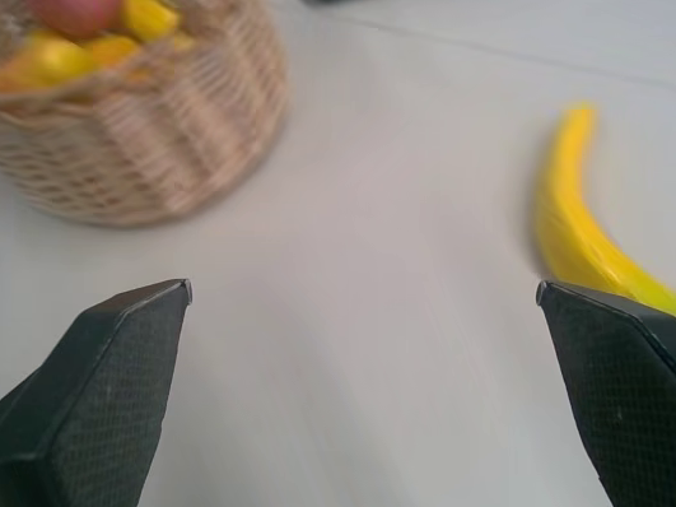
> What's the distance from my viewpoint to the spot at x=107, y=354? Round it.
3 inches
> Estimate depth: the spot at x=582, y=367. Round it.
3 inches
> Let me know the depth of the spot at x=583, y=354. Round it.
3 inches
> Along the viewing direction, how far away is the spot at x=171, y=15? Round it.
14 inches
> is the spot at x=155, y=154 more distant from the lens than the spot at x=154, y=342
Write 1 for yes and 0 for no.
1
> Depth reading at the spot at x=152, y=370? Round it.
3 inches
